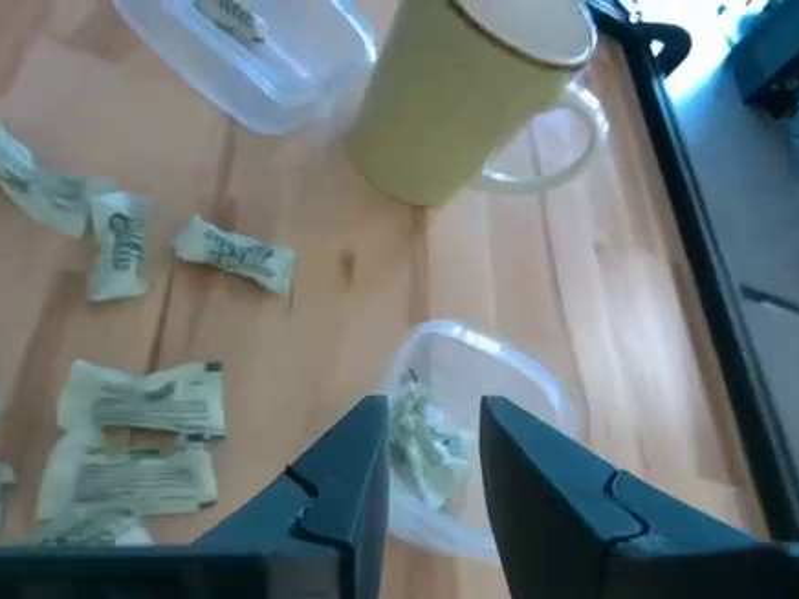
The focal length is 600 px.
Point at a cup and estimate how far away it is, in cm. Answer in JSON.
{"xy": [470, 92], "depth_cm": 28.2}
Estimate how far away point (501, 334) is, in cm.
33.4
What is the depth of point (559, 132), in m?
0.464
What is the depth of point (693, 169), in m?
0.492
